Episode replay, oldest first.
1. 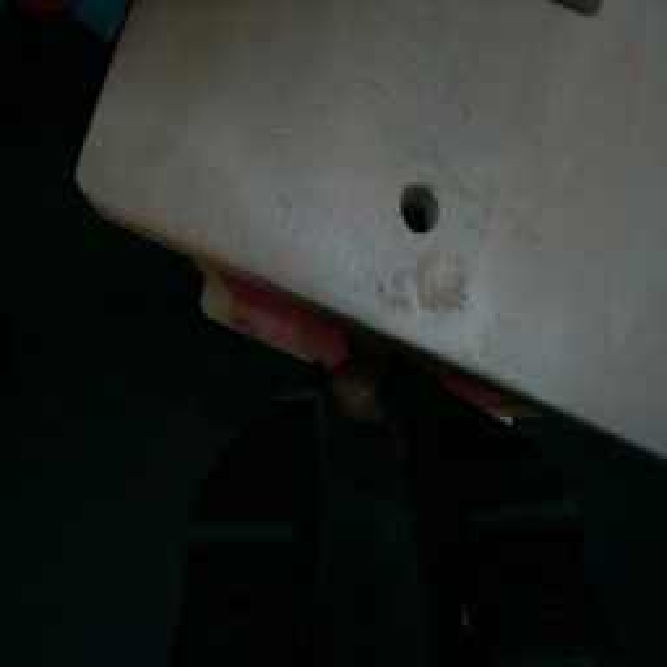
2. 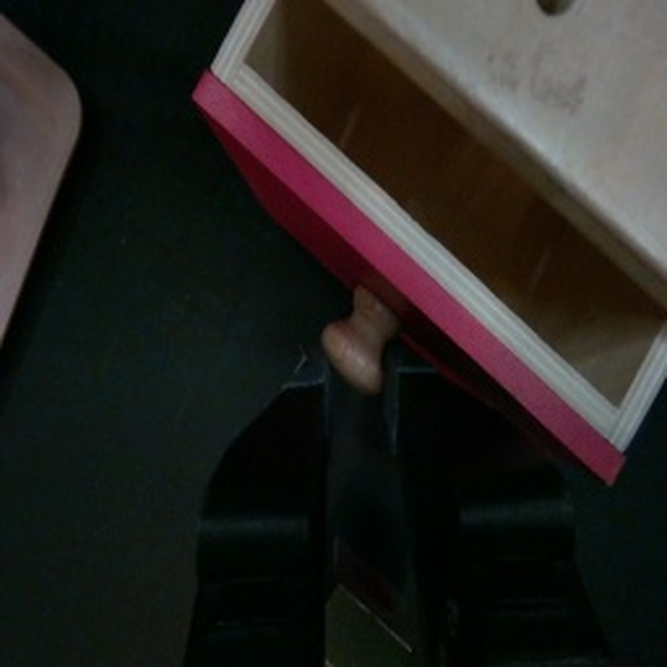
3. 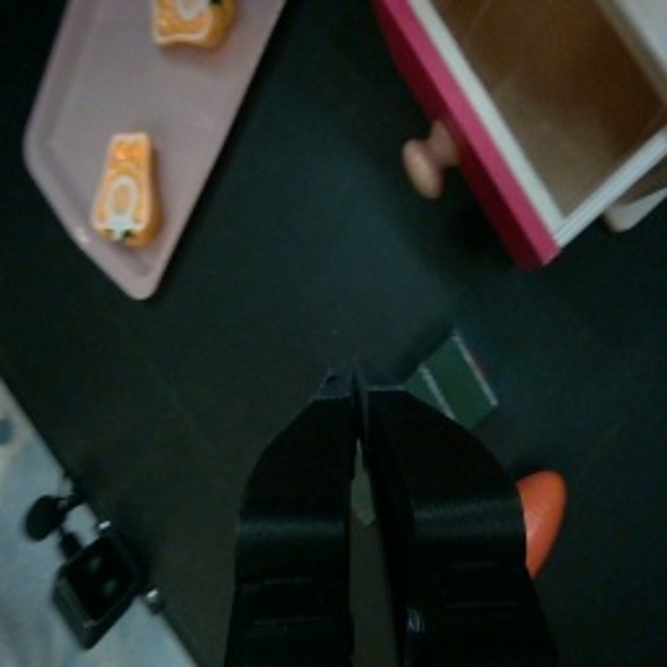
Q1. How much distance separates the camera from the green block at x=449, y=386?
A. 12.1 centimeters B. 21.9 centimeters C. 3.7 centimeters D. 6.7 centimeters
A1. B

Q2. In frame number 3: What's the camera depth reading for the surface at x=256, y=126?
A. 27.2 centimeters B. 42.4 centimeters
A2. A

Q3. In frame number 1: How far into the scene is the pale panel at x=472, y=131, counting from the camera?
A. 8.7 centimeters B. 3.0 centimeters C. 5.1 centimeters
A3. A

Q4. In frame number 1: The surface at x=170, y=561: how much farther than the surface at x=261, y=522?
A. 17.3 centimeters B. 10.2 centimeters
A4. B

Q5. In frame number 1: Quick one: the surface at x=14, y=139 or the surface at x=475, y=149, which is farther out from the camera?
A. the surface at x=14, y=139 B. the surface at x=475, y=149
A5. A

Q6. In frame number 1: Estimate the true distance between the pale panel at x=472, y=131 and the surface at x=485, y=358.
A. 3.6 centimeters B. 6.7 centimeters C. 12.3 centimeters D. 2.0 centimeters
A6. A

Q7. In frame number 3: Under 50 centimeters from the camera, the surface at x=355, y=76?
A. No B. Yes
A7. B

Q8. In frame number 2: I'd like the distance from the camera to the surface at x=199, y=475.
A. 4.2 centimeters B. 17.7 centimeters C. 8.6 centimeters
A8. B

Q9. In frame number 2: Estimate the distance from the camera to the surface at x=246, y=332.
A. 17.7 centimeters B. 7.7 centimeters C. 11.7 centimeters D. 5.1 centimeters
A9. A

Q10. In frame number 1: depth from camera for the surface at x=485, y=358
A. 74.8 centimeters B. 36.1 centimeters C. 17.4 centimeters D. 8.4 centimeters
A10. D

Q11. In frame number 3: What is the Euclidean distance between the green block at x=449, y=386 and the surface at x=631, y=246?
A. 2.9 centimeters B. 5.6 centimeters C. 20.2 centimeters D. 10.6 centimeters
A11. D

